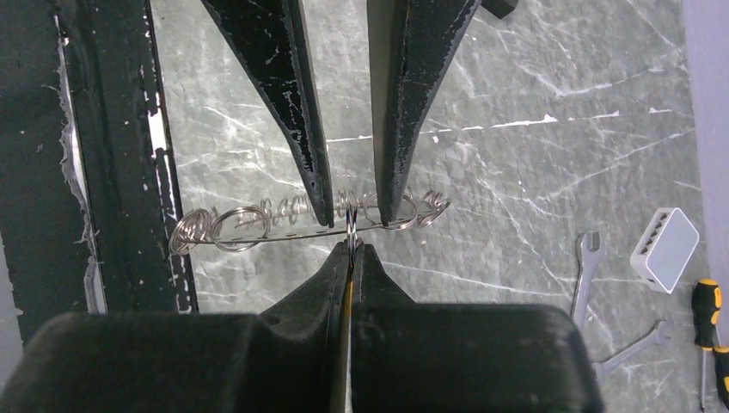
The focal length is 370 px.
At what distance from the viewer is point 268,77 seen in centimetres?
8.2

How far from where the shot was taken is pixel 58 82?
0.932ft

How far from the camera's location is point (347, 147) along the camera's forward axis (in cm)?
36.8

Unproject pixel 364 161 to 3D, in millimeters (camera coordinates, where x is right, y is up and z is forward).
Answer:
(-7, 43, 373)

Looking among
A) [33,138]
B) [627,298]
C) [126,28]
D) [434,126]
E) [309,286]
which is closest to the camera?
[309,286]

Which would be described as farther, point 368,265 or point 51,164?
point 51,164

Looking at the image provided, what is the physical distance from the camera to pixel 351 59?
369 millimetres

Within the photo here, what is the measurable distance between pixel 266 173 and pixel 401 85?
10.78 inches

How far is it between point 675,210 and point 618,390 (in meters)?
0.255

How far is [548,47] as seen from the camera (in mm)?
458

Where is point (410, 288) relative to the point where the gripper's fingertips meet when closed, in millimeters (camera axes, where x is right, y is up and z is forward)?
(47, -69, 240)

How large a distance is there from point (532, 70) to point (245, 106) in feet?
1.106

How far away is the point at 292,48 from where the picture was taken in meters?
0.078

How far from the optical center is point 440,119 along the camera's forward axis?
1.325 feet

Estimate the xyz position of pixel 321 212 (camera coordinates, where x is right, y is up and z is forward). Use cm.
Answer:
(-1.6, -0.2, 12.0)

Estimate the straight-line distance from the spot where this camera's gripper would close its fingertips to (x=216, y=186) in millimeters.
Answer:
222

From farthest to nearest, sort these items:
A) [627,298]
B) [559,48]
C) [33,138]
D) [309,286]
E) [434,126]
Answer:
1. [627,298]
2. [559,48]
3. [434,126]
4. [33,138]
5. [309,286]

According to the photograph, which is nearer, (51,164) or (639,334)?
(51,164)

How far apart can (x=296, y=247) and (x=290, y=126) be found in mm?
267

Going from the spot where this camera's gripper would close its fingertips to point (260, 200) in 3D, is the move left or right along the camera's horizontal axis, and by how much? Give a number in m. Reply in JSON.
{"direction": "left", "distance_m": 0.094}

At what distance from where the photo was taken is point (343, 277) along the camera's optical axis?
105 millimetres

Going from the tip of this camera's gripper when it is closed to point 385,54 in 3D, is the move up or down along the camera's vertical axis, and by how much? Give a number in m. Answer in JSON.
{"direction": "up", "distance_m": 0.055}

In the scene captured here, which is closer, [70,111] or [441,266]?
[70,111]

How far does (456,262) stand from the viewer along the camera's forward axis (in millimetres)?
410

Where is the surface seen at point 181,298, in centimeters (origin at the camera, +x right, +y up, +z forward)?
(-16.1, -7.9, 31.5)

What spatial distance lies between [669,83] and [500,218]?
359mm

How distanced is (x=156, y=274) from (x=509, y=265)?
1.188 ft
